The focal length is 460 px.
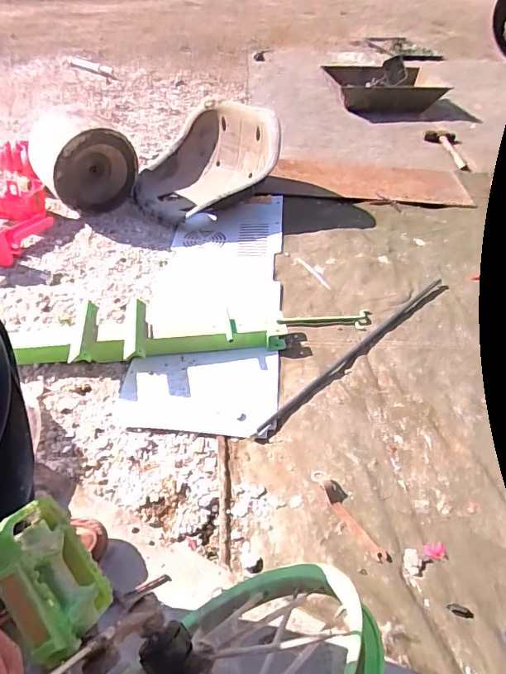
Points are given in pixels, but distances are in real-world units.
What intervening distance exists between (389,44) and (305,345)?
2086 mm

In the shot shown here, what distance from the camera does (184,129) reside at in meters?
1.453

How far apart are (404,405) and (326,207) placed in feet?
2.280

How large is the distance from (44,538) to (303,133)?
1.634 meters

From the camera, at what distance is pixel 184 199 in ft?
4.495

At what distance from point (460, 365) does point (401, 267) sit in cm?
32.5

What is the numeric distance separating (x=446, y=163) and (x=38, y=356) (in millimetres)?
1366

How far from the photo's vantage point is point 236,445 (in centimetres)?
79.6

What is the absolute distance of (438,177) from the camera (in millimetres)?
1451

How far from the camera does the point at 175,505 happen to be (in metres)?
0.717

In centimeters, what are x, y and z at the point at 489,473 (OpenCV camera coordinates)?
(38.4, 22.2, 75.1)

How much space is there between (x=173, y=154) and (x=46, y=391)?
0.892 metres

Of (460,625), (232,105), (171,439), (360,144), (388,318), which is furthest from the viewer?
(360,144)

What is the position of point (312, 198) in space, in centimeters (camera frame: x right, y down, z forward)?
(17.2, -40.3, 134.8)

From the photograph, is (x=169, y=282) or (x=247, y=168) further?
(x=247, y=168)

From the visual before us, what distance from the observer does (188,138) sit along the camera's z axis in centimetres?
144.6

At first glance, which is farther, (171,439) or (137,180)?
(137,180)

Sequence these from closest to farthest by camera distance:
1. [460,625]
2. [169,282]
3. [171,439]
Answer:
[460,625], [171,439], [169,282]

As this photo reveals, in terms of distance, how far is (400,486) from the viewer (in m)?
0.740

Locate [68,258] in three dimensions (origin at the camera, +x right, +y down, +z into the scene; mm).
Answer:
(-471, -201, 1181)

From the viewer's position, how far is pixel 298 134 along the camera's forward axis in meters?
1.657

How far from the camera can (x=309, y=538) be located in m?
0.676

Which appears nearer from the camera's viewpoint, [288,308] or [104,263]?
[288,308]
